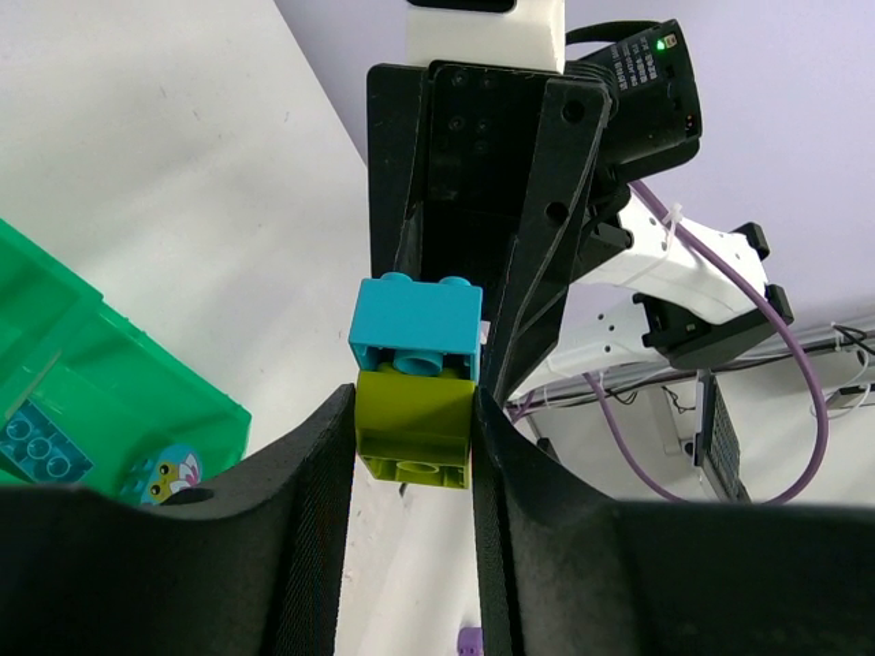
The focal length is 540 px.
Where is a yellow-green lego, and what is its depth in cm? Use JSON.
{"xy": [412, 417], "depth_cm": 13.8}
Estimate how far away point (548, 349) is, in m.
0.22
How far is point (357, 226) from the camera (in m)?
0.75
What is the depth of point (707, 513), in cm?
3.3
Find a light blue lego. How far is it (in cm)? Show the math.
Location: (412, 324)
Edge pixels: (355, 318), (479, 330)
Apparent size = sqrt((479 - 355)^2 + (330 - 318)^2) = 125 px
Actual size: about 3.1 cm
Distance = focal length * actual size / apparent size = 540 * 3.1 / 125 = 13.4 cm
